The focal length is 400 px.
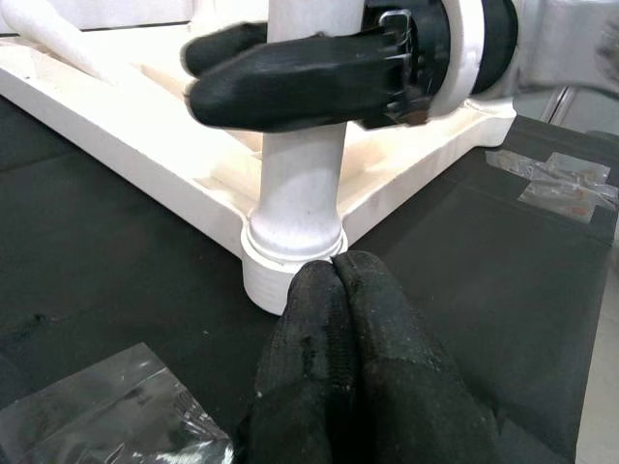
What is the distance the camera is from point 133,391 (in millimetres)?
166

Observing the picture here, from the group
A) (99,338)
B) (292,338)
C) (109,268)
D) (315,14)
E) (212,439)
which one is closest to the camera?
(292,338)

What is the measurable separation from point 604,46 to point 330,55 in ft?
0.382

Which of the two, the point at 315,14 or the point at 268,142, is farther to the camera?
the point at 268,142

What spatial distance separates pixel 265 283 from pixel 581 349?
7.19 inches

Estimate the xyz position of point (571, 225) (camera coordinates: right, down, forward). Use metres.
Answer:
(0.226, -0.003, 0.342)

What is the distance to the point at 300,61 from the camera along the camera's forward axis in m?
0.120

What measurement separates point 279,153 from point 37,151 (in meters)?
0.266

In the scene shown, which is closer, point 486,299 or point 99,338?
point 99,338

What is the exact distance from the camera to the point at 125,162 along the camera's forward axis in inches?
11.17

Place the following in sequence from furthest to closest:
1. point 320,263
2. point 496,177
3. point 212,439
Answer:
point 496,177, point 212,439, point 320,263

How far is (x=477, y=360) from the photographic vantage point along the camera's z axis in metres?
0.206

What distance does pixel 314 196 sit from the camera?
0.179 m

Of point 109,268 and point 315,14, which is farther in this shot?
point 109,268

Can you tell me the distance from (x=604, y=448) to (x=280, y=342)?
186 mm

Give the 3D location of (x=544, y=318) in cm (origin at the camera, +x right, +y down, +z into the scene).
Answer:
(14.1, 5.5, 23.9)

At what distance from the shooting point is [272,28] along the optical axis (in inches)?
5.50

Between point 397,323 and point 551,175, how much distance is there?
442 mm

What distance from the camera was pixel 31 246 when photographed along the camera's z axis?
0.233 m

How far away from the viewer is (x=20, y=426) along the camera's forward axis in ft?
0.493

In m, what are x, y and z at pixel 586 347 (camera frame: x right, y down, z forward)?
(0.156, 0.068, 0.223)

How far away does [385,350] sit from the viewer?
61 millimetres

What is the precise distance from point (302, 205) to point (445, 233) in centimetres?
16.3
